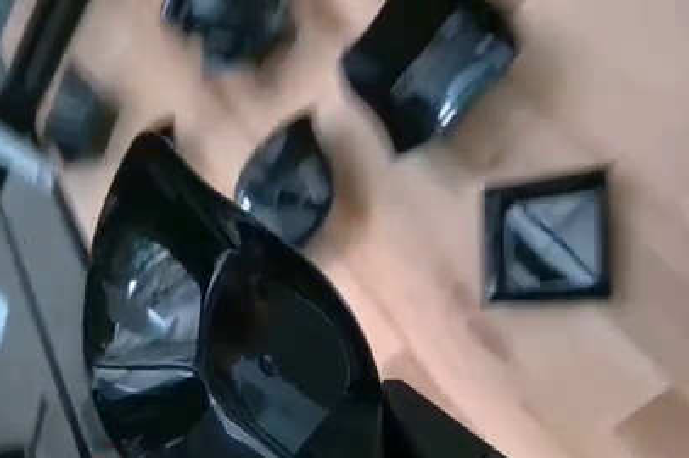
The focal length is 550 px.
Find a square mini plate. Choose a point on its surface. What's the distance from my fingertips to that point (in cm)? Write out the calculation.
Where the fingertips would meet: at (388, 400), depth: about 10.9 cm
Square mini plate: at (547, 214), depth: about 27.2 cm
Ahead = object depth - fingertip depth = 27.2 - 10.9 = 16.3 cm
Right of the fingertips: about 9.5 cm
Down from the fingertips: about -6.4 cm
Distance = sqrt(ahead^2 + right^2 + down^2) = sqrt(16.3^2 + 9.5^2 + (-6.4)^2) = 19.9 cm
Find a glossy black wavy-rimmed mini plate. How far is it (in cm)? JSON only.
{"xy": [433, 51], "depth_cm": 28.8}
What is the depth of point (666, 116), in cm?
24.6
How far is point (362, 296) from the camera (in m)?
0.343
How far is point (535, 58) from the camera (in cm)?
28.5
